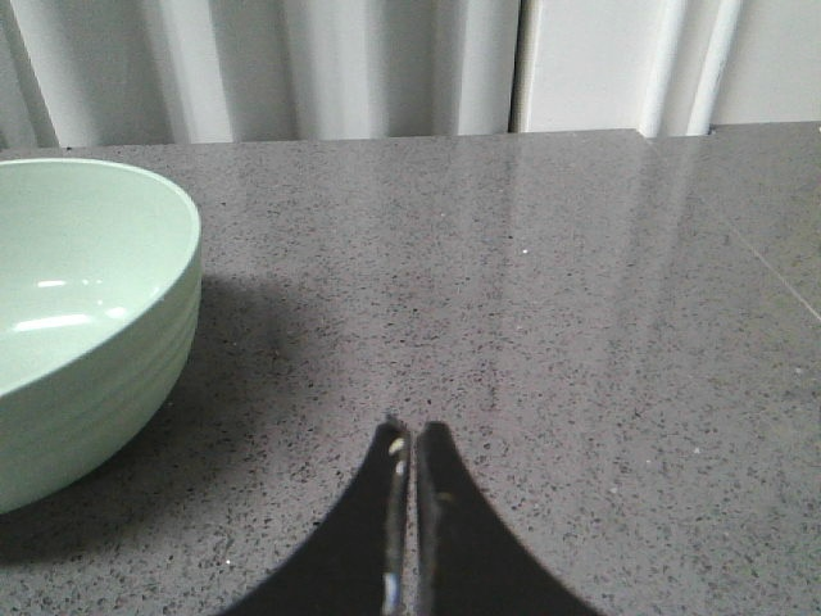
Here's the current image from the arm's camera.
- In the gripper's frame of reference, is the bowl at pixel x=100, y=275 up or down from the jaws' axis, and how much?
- down by 4.3 cm
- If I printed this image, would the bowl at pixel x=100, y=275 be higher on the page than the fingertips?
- yes
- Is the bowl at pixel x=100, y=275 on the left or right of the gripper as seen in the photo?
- left
